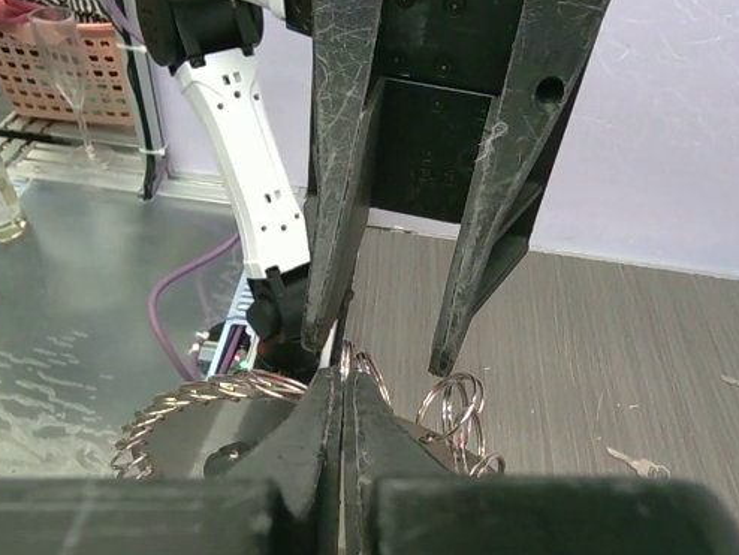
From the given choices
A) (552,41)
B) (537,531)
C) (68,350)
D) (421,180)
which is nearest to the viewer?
(537,531)

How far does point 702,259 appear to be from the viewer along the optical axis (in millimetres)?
887

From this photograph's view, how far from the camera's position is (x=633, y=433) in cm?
62.8

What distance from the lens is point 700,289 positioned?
0.81 meters

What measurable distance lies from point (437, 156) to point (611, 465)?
1.676 ft

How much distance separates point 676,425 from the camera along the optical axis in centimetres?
64.1

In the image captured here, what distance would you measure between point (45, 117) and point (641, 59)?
2.845 feet

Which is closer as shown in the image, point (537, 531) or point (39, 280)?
point (537, 531)

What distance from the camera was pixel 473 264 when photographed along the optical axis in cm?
15.8

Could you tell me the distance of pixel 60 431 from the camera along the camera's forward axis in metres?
0.56

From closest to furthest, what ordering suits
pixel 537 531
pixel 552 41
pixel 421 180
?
pixel 537 531 → pixel 552 41 → pixel 421 180

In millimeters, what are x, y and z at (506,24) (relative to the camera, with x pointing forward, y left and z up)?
(173, -39, 72)

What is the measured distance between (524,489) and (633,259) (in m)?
0.94

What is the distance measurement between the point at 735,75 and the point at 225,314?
65.7 centimetres

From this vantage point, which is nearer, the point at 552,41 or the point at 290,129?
the point at 552,41

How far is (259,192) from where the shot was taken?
1.703 ft

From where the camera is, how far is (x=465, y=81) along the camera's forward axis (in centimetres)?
18.6

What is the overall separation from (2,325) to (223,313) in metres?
0.25

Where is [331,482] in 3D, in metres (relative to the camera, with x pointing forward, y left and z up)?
(0.081, 0.005, -0.029)

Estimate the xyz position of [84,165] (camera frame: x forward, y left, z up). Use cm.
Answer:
(86.9, 42.4, 16.7)

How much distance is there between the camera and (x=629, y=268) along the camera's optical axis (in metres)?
0.82

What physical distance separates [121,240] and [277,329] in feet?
1.11

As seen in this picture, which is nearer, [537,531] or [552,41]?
[537,531]
